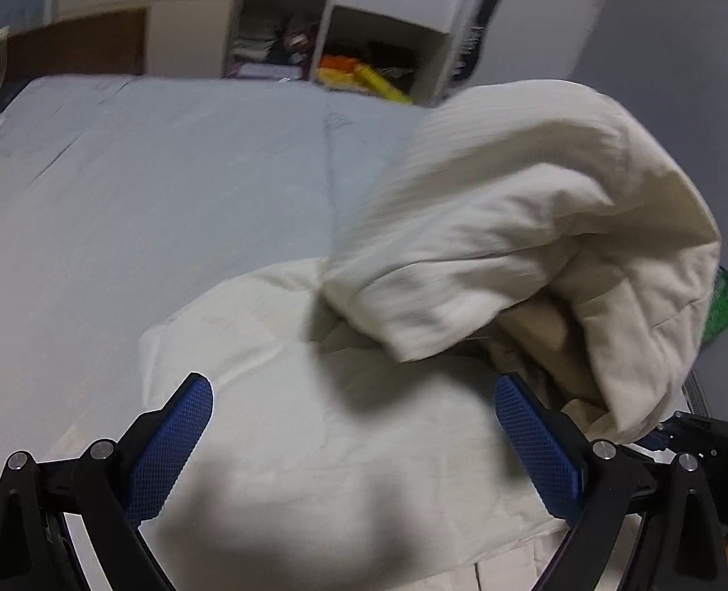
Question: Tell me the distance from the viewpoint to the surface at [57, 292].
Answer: 266mm

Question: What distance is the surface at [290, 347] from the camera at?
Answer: 284mm

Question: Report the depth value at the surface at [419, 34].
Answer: 1488mm

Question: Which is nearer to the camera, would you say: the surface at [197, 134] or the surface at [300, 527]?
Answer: the surface at [300, 527]

